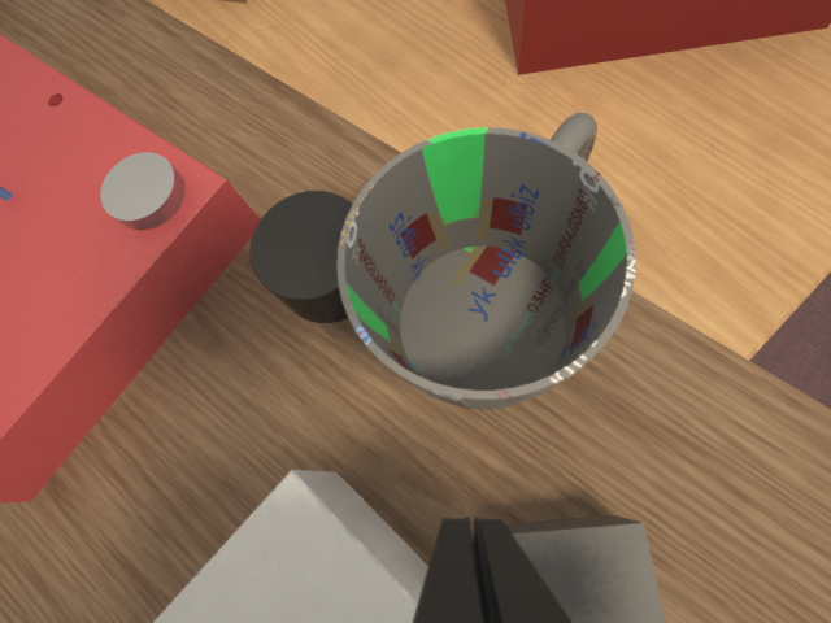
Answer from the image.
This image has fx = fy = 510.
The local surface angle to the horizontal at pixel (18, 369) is 0°.
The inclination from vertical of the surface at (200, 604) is 90°.
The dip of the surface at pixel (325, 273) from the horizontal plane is 0°.
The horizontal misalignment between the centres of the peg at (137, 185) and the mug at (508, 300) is 0.14 m.
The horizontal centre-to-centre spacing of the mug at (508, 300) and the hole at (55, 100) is 0.21 m.
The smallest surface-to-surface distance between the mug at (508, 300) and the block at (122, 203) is 0.07 m.
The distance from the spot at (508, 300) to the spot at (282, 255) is 0.09 m.
